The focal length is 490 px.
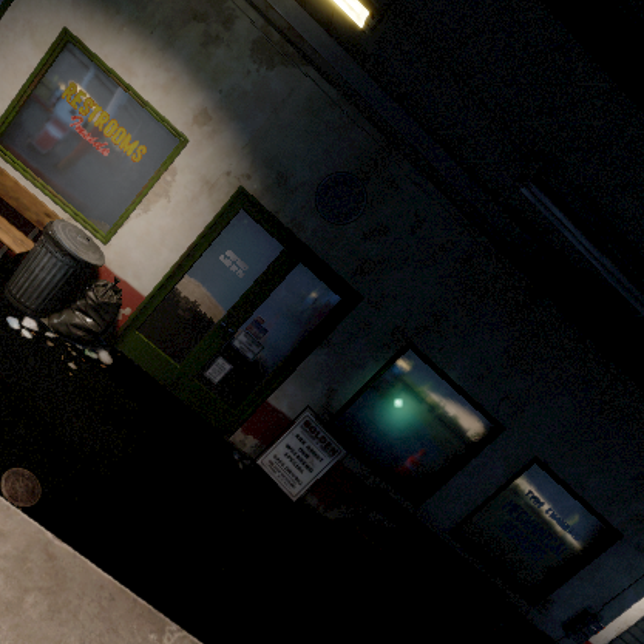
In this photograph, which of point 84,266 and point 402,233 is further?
point 402,233

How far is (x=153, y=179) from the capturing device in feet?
17.9

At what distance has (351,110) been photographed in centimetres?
544

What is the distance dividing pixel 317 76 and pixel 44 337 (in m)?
4.07

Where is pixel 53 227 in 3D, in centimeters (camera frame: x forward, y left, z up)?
(495, 282, 99)

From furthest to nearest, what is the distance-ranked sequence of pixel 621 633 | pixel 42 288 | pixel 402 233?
pixel 621 633
pixel 402 233
pixel 42 288

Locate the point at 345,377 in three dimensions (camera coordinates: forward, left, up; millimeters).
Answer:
(6227, -269, -683)

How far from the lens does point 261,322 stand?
6.08m

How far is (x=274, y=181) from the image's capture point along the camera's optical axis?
5577 mm

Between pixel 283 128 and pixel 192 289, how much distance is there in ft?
7.07

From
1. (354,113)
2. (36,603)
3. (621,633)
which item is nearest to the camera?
(36,603)

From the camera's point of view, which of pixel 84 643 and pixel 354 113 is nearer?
pixel 84 643

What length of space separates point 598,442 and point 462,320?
2446 mm

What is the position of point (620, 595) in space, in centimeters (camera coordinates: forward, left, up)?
(725, -408, -376)

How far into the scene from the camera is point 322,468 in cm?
600

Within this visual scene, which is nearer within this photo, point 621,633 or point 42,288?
point 42,288

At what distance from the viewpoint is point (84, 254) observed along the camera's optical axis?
507 centimetres

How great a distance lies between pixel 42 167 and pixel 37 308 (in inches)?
65.2

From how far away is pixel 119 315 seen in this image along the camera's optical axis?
5871mm

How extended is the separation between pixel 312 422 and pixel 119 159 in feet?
12.5

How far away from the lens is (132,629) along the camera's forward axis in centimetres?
311

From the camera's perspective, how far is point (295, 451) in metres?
6.05

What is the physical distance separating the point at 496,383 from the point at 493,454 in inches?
38.5
